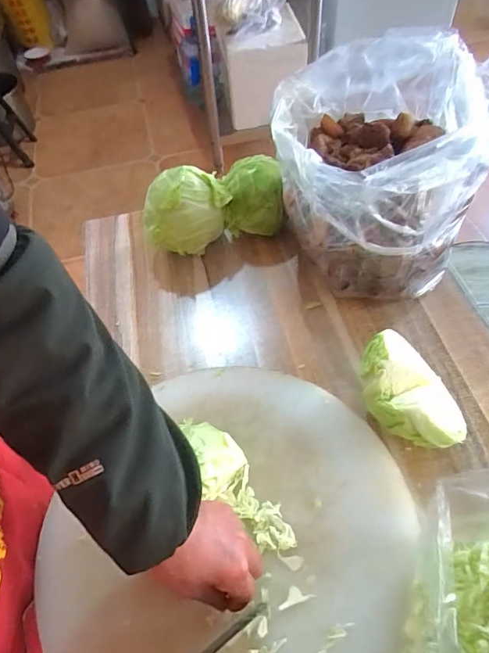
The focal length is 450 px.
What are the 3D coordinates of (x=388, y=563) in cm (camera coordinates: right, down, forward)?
(14.9, 24.5, 46.2)

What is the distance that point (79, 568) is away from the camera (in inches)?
19.06

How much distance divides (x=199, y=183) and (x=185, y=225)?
0.07 meters

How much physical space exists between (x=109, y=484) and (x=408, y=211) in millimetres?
490

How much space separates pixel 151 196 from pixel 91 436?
484 millimetres

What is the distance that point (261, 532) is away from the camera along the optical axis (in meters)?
0.48

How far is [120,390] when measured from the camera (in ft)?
1.12

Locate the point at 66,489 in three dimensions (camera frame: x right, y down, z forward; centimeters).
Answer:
(-13.5, 12.3, 33.9)

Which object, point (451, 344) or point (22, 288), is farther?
point (451, 344)

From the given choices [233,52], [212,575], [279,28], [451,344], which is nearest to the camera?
[212,575]

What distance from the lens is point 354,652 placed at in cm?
42.3

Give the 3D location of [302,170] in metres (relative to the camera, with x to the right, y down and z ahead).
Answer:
(0.075, -0.201, 0.585)

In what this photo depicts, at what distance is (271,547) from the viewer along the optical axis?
1.562ft

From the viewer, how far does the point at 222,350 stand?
0.69 metres

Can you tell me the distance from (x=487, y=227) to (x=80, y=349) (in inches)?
79.56

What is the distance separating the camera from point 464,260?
115.5cm

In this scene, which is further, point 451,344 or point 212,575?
point 451,344

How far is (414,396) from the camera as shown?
0.54 metres

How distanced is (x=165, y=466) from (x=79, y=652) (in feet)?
0.79

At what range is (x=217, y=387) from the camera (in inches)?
23.64

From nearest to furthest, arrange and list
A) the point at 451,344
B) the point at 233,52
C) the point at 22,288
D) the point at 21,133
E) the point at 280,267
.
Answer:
the point at 22,288 < the point at 451,344 < the point at 280,267 < the point at 233,52 < the point at 21,133

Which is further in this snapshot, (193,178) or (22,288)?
(193,178)

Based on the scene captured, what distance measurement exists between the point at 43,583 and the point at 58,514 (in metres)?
0.07
